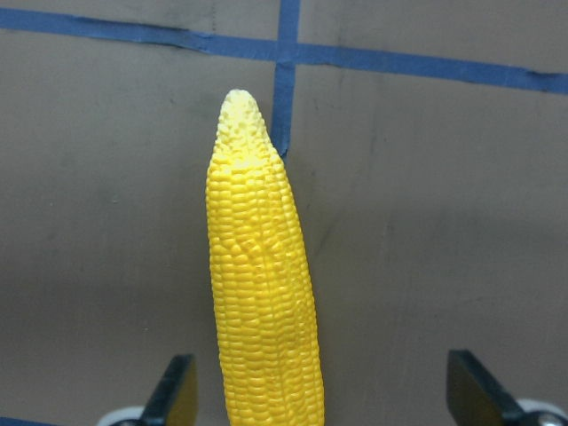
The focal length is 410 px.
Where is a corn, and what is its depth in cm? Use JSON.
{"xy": [264, 311], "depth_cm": 18.7}
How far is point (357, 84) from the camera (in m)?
0.211
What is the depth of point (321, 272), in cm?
22.9
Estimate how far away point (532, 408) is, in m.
0.236
